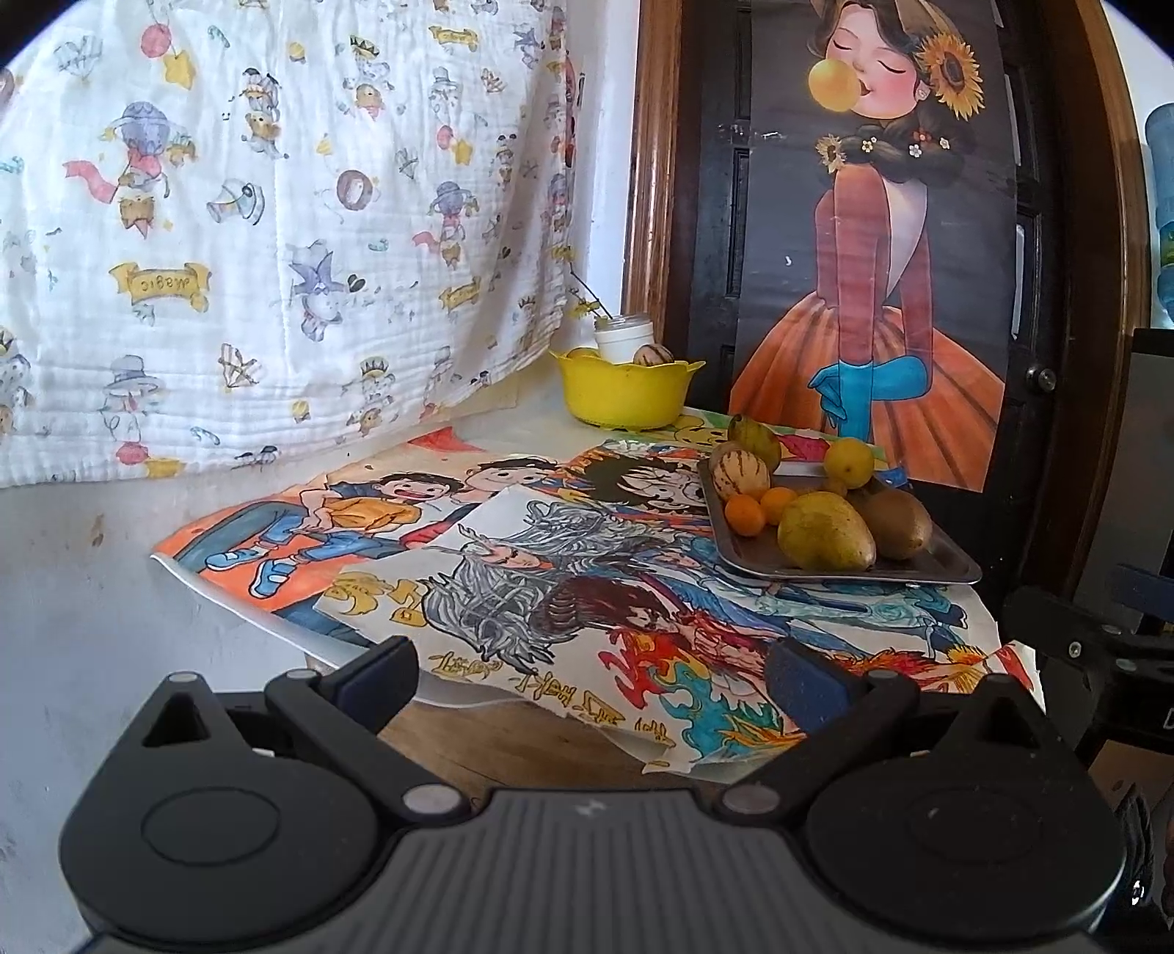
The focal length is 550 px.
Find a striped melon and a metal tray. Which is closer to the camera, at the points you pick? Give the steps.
Striped melon: at (739, 472), depth: about 44.9 cm
Metal tray: at (943, 561), depth: about 35.1 cm
Compare the depths: 35.1 < 44.9
Closer: metal tray
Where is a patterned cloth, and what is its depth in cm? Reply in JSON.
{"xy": [287, 227], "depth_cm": 29.4}
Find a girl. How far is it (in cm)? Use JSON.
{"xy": [845, 362], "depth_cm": 96.7}
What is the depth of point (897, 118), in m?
0.760
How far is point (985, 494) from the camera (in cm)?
94.5
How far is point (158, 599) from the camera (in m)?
0.280
